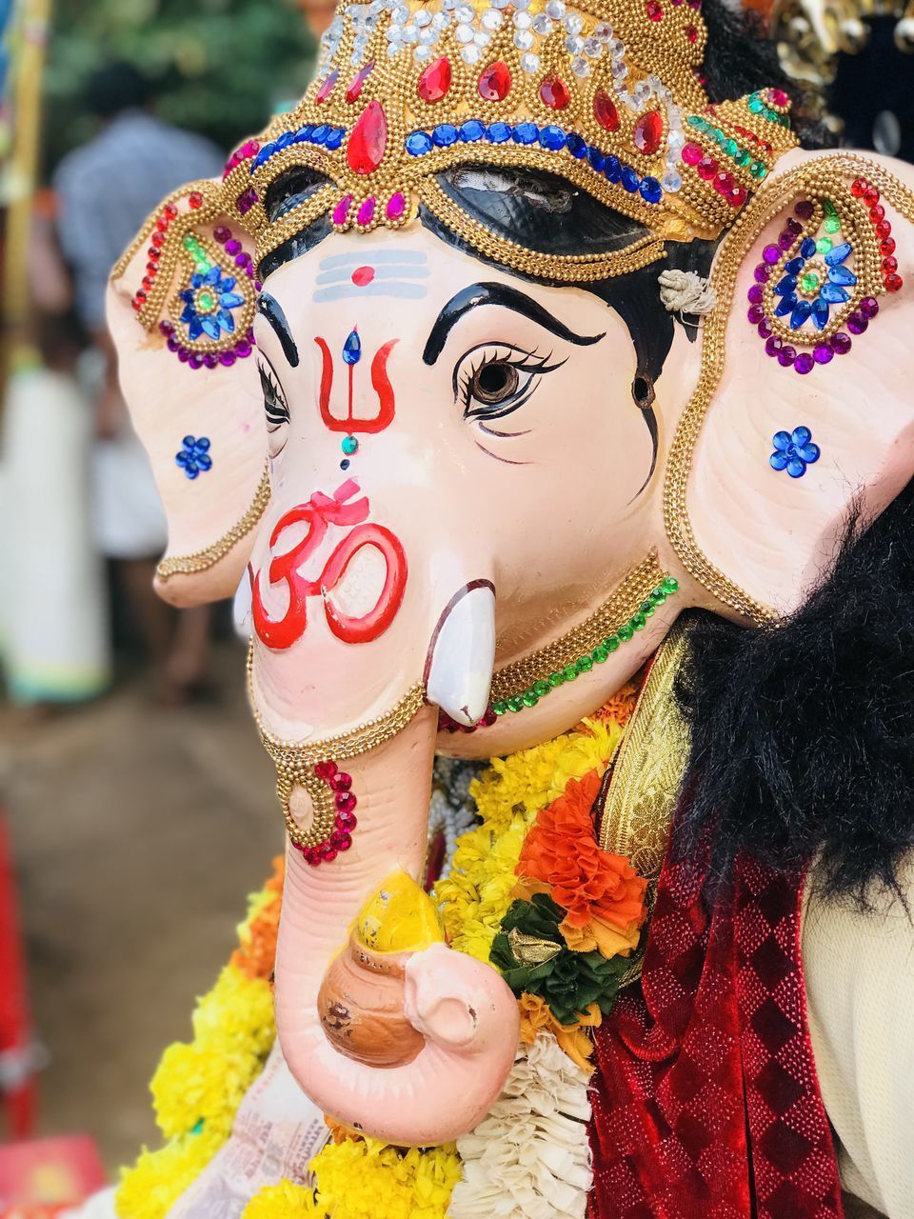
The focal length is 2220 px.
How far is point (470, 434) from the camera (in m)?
1.219
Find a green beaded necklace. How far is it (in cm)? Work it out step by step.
Location: (588, 656)
Opposite edges: (496, 714), (677, 588)
Size in pixels = sqrt((677 - 496)^2 + (714 - 588)^2) = 221 px
Physical size ≈ 12.8 cm
Distance = focal length * physical size / size in pixels = 2220 * 12.8 / 221 = 128.6 cm
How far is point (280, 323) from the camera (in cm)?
125.1
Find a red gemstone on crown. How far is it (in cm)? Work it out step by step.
Location: (368, 139)
Opposite edges: (360, 173), (378, 101)
Size in pixels = sqrt((378 - 360)^2 + (173 - 101)^2) = 74 px
Physical size ≈ 4.1 cm
Distance = focal length * physical size / size in pixels = 2220 * 4.1 / 74 = 123.0 cm
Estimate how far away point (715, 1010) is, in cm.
125.1
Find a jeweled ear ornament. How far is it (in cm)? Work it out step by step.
Location: (824, 272)
Opposite edges: (784, 367), (861, 177)
Size in pixels = sqrt((861 - 784)^2 + (367 - 177)^2) = 205 px
Physical size ≈ 11.4 cm
Distance = focal length * physical size / size in pixels = 2220 * 11.4 / 205 = 123.5 cm
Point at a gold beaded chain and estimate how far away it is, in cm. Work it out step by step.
Location: (326, 749)
Opposite edges: (279, 799), (421, 682)
Size in pixels = sqrt((421 - 279)^2 + (799 - 682)^2) = 184 px
Physical size ≈ 9.9 cm
Distance = focal length * physical size / size in pixels = 2220 * 9.9 / 184 = 119.4 cm
